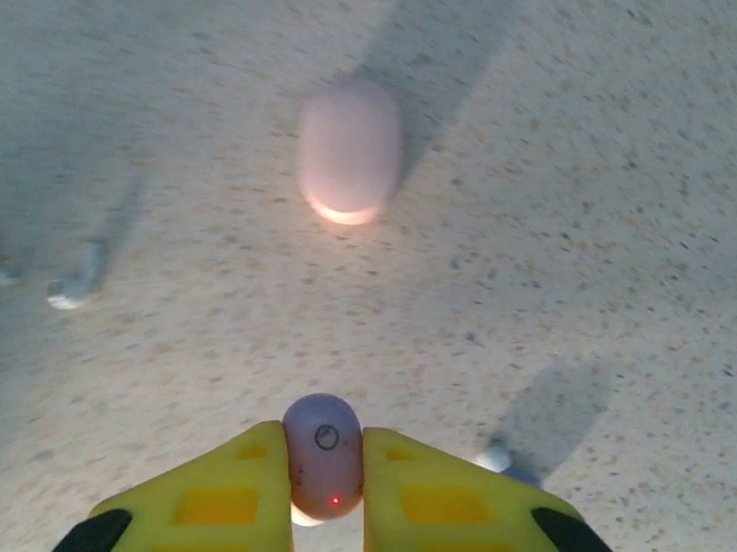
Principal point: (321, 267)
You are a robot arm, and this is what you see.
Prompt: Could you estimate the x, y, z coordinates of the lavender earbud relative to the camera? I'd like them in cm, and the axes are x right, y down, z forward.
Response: (0.0, 3.0, 8.4)

